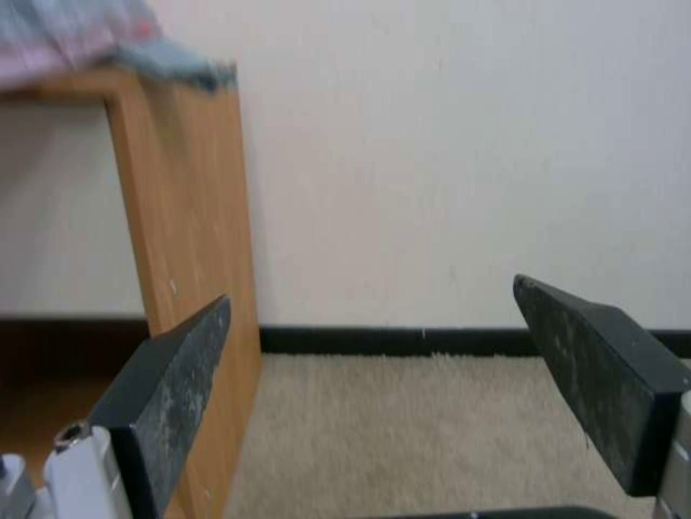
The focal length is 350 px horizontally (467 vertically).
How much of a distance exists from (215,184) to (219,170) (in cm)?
2.7

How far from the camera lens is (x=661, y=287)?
75.9 cm

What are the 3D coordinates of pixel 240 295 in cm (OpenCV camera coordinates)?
(-18.4, 4.5, 59.8)

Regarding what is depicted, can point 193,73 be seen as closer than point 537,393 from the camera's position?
Yes

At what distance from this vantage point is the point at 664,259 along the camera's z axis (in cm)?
73.8

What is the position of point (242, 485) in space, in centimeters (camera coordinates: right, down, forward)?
(-16.6, 26.4, 54.6)

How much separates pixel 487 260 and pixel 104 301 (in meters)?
0.656

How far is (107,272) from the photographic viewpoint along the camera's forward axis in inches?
12.75

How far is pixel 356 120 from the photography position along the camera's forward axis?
25.03 inches

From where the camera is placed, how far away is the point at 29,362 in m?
0.612

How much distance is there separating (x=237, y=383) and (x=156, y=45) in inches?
15.44

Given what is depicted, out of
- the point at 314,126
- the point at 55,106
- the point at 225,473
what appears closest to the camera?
the point at 55,106

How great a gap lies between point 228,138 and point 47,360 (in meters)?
0.465

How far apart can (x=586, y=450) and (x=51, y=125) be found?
818mm

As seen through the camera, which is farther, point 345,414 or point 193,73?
point 345,414

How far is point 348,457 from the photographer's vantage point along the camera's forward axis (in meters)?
0.598

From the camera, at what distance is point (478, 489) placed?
1.838 feet

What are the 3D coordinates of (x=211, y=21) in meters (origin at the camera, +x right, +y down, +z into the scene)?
(-0.227, -0.297, 0.579)

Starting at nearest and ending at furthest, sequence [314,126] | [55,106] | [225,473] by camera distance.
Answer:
[55,106] < [225,473] < [314,126]

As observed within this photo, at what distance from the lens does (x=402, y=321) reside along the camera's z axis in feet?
2.530

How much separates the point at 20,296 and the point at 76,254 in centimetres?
7.4

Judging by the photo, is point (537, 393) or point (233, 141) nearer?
point (233, 141)

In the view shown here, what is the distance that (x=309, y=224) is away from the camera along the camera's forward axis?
2.277 feet
